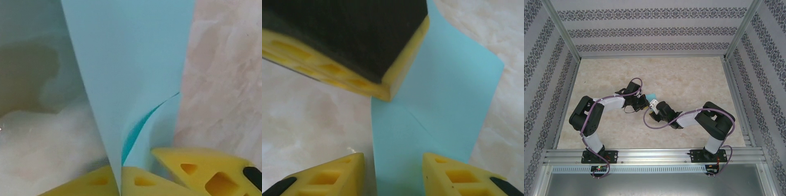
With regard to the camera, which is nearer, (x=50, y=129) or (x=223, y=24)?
(x=50, y=129)

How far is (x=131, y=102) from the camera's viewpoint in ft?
0.41

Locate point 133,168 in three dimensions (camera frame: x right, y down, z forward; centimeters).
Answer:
(0.1, 2.0, 9.1)

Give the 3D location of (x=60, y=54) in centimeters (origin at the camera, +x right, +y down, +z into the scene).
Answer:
(-2.4, -1.5, 10.0)

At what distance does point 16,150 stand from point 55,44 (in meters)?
0.04

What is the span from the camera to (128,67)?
4.69 inches

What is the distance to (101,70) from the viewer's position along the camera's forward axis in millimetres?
111

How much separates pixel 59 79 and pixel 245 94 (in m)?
0.16

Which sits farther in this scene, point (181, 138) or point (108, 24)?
point (181, 138)

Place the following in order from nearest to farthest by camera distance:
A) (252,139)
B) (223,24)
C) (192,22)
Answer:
(192,22), (223,24), (252,139)

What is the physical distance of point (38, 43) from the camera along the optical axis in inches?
3.64

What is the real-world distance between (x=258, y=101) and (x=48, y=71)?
0.19 meters

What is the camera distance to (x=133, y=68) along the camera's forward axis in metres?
0.12

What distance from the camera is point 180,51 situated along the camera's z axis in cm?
14.1

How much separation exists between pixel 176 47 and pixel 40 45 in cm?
6.7

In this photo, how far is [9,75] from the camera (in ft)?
0.30

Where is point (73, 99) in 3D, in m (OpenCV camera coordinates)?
(-0.021, 0.000, 0.113)

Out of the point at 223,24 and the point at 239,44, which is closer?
the point at 223,24

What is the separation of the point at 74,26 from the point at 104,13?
0.040 ft

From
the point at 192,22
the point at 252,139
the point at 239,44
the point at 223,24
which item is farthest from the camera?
the point at 252,139

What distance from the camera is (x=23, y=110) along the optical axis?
0.328ft

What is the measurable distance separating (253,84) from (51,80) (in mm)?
167

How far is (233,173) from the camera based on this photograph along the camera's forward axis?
11.4cm
